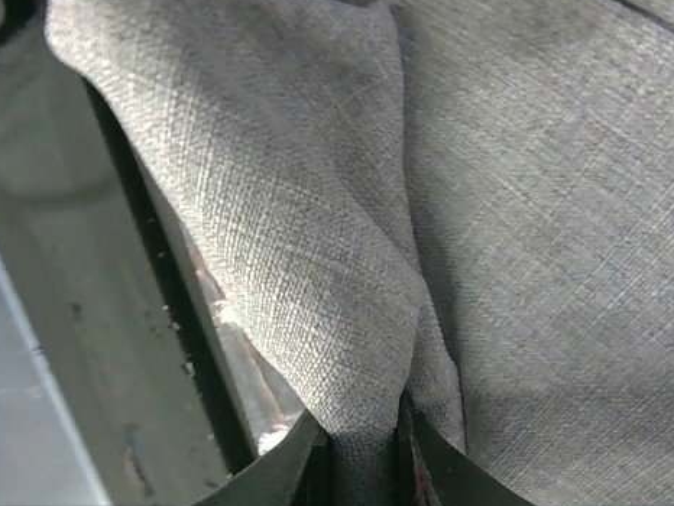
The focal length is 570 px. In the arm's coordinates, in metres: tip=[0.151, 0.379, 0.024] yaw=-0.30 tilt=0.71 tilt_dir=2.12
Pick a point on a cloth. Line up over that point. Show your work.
Cloth: pixel (538, 206)
Spot straight below the gripper: (393, 386)
Offset right in the picture: about 0.036 m
Offset up in the picture: about 0.055 m
Picture right, in the arm's axes = (cos(yaw), sin(yaw)) = (cos(-0.30), sin(-0.30)) = (0.955, -0.296)
Picture up, in the arm's axes = (-sin(yaw), cos(yaw)) = (0.296, 0.955)
Move = offset right * picture right + offset up * picture up = 0.036 * (0.955, -0.296) + 0.055 * (0.296, 0.955) = (0.051, 0.042) m
Goal = tip + move = (0.151, 0.379) + (0.051, 0.042) = (0.202, 0.421) m
Distance to move = sqrt(0.051^2 + 0.042^2) = 0.066 m
Lined up already (within 0.02 m)? 0.066 >= 0.02, so no
